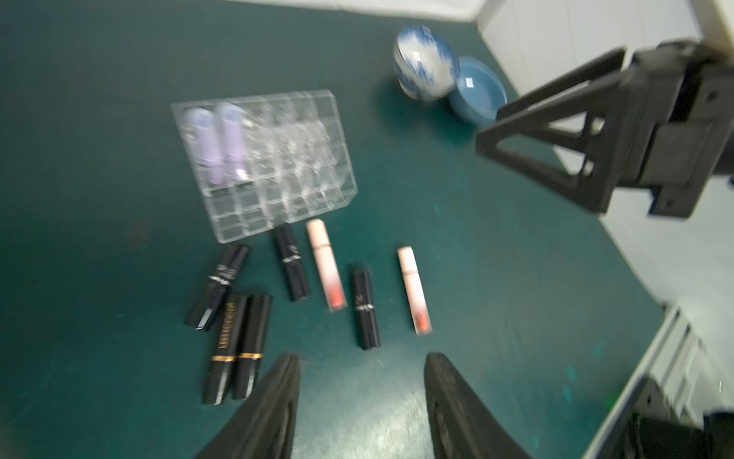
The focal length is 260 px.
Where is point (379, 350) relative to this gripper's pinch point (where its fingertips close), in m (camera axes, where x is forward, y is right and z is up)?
(0.180, 0.018, -0.078)

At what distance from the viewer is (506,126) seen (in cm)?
16.4

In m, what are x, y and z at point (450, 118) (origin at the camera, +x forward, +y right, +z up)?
(0.453, 0.155, 0.172)

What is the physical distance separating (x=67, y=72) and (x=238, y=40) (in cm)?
17.9

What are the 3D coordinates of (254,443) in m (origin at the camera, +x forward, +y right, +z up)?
(0.059, -0.025, -0.048)

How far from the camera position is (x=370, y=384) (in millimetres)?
260

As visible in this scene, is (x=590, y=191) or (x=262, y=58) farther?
(x=262, y=58)

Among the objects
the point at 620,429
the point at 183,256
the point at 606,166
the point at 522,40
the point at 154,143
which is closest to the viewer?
the point at 606,166

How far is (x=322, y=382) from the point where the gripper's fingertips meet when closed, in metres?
0.18

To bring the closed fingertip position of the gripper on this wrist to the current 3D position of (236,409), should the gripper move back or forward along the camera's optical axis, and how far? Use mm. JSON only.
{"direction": "forward", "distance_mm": 119}

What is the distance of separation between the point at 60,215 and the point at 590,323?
2.178 ft

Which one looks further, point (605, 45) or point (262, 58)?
point (605, 45)

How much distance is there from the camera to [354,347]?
10.47 inches

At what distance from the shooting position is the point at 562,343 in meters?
0.37

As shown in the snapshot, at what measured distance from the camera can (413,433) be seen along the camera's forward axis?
259mm

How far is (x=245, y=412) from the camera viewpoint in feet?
0.21

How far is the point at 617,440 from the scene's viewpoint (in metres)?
0.34

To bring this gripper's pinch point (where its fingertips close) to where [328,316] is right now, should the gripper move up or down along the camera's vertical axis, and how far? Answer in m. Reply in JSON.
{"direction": "down", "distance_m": 0.041}

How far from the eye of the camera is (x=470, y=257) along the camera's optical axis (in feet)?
1.20

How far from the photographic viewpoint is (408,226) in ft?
1.13

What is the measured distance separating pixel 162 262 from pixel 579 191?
1.028 ft

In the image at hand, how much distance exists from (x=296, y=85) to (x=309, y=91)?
0.063 feet

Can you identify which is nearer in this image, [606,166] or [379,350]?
[606,166]

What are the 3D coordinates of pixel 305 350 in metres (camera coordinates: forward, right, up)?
(0.248, -0.055, -0.116)

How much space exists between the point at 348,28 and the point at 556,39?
1.391 feet

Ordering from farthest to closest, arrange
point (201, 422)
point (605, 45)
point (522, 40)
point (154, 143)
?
1. point (522, 40)
2. point (605, 45)
3. point (154, 143)
4. point (201, 422)

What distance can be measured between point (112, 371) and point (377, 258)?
247 millimetres
